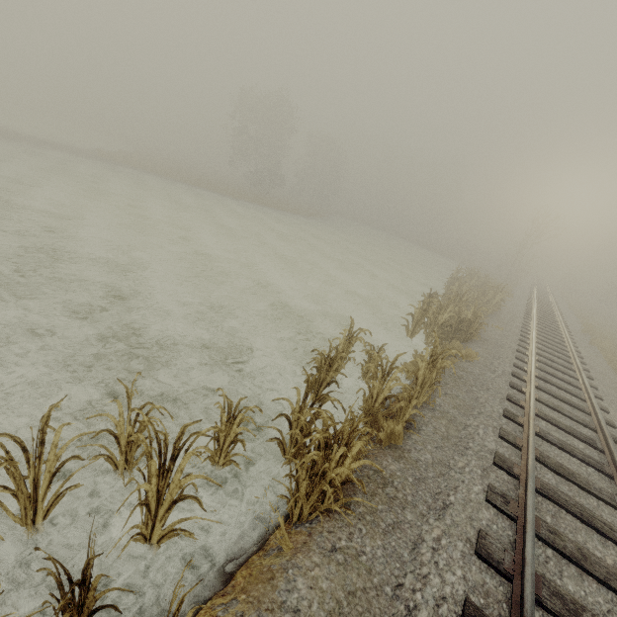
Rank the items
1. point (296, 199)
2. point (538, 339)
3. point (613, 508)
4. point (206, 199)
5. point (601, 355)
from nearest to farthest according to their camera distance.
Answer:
point (613, 508) → point (538, 339) → point (601, 355) → point (206, 199) → point (296, 199)

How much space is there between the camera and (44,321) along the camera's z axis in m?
6.47

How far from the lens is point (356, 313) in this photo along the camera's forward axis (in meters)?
13.0

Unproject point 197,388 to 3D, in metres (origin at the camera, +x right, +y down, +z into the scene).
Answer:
(-2.17, 1.54, 6.14)

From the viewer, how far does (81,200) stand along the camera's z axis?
50.9 feet

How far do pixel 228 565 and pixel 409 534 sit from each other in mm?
2140

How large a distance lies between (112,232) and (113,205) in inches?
206

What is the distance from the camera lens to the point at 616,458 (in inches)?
249

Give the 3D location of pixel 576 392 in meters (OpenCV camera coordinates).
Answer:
(8.20, 2.55, 9.79)

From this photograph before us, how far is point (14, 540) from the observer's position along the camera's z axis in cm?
326

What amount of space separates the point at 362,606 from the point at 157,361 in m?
5.29

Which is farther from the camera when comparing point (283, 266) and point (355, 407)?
point (283, 266)

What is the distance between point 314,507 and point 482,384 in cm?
645

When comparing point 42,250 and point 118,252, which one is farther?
point 118,252

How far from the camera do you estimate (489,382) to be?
28.3 ft

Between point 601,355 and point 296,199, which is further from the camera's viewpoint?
point 296,199

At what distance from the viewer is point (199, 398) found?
5899mm

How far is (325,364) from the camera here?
6246mm

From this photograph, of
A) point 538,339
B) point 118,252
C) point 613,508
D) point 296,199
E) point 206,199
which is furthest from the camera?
point 296,199

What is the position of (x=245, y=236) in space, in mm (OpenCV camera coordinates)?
(-3952, -4503, 19728)

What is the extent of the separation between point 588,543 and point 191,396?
6.39 m
